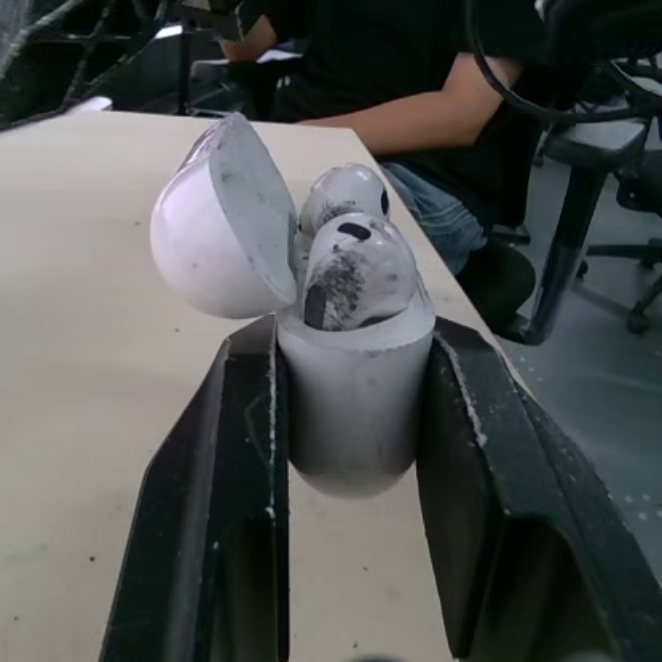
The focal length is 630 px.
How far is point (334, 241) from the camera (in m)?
0.076
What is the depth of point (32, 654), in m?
0.140
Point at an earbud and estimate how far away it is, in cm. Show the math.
Location: (361, 275)
Edge pixels: (307, 271), (417, 271)
Span in the image = 417 - 307 = 110 px
True span: about 1.4 cm
Depth = focal length * true span / span in the image = 630 * 1.4 / 110 = 8.0 cm
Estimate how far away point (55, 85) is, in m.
0.102
